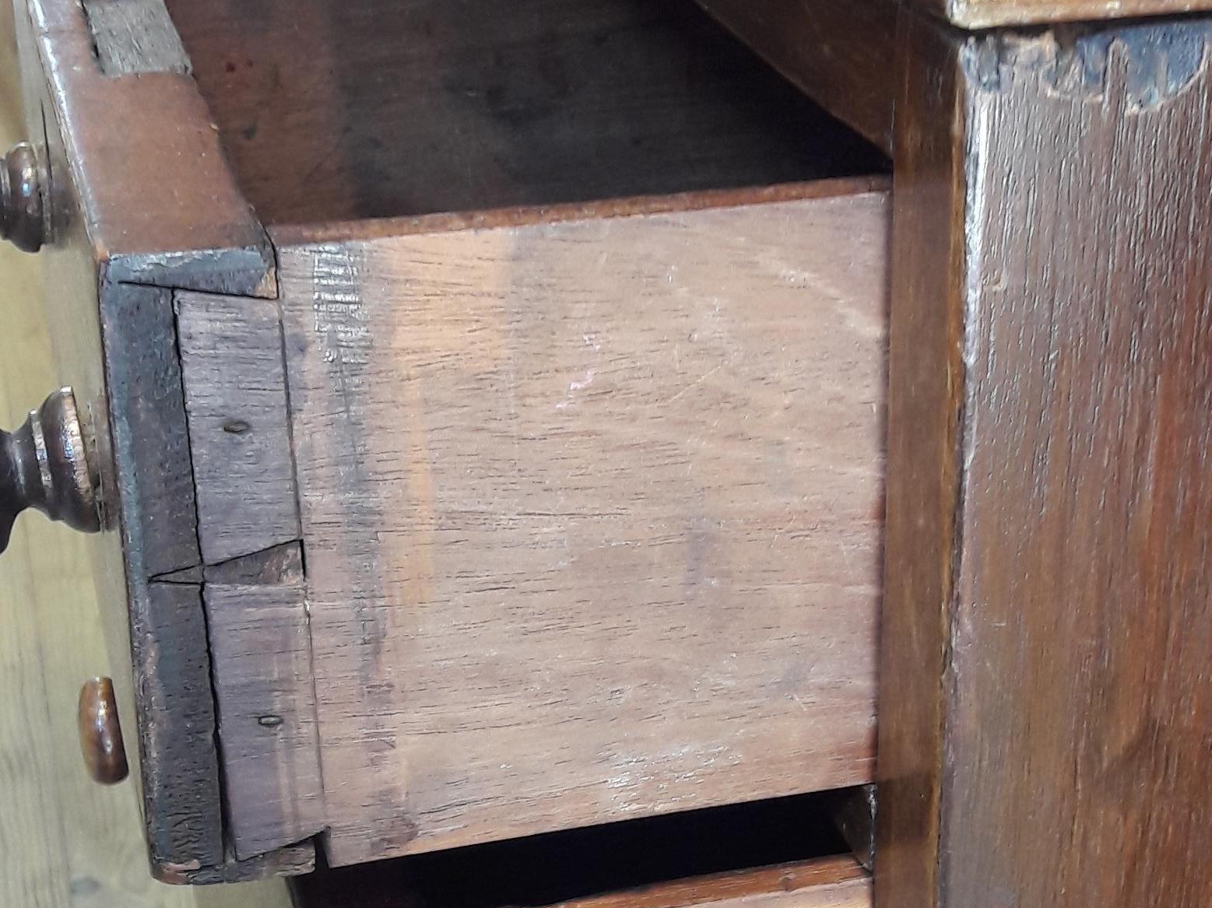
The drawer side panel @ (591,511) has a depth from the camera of 0.909 m.
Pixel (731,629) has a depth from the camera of 0.933 m.
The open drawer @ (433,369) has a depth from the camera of 0.882 m.
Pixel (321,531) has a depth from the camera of 0.889 m.
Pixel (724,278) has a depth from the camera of 0.894 m.
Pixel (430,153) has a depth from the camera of 1.345 m.
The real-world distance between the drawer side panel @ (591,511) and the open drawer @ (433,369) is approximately 0.056 m.
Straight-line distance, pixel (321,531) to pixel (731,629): 0.110 m.
